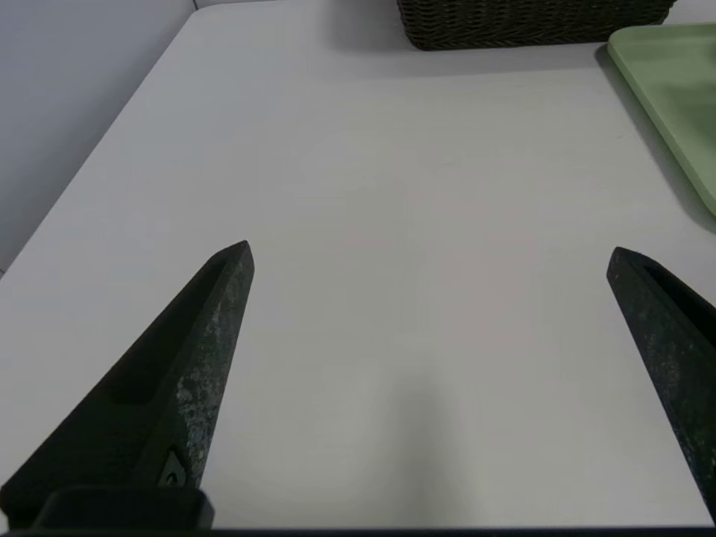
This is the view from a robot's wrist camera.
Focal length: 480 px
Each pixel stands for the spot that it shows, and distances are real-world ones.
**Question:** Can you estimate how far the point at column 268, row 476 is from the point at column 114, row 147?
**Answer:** Going straight from the point at column 114, row 147 to the point at column 268, row 476 covers 31 cm.

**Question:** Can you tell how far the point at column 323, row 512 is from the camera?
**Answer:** The distance from the camera to the point at column 323, row 512 comes out to 19 cm.

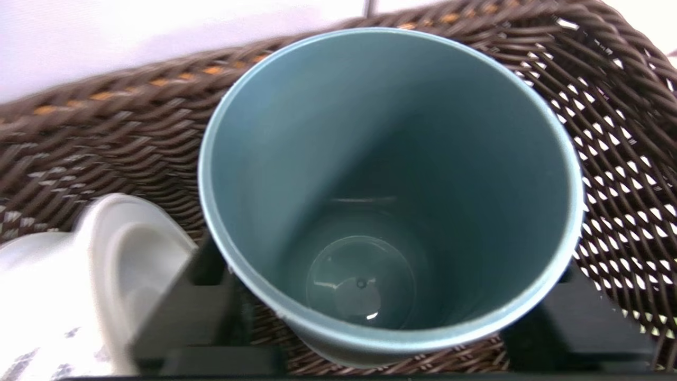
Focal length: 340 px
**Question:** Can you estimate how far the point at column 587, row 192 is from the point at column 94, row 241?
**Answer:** Going straight from the point at column 94, row 241 to the point at column 587, row 192 covers 22 cm.

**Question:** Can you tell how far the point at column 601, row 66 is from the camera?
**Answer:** The distance from the camera to the point at column 601, row 66 comes out to 16 cm.

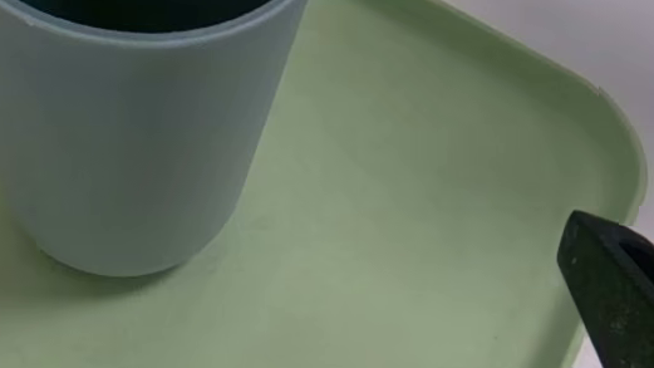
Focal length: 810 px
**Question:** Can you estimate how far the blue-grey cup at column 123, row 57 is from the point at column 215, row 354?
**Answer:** Going straight from the point at column 215, row 354 to the blue-grey cup at column 123, row 57 covers 10 cm.

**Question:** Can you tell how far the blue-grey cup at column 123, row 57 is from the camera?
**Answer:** The distance from the camera to the blue-grey cup at column 123, row 57 comes out to 13 cm.

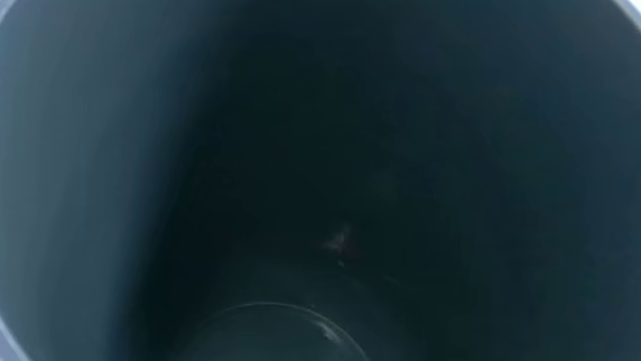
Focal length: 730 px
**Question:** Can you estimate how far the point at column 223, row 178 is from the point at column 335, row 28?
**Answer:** Going straight from the point at column 335, row 28 to the point at column 223, row 178 covers 4 cm.

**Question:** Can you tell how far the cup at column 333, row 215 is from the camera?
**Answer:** The distance from the camera to the cup at column 333, row 215 comes out to 15 cm.

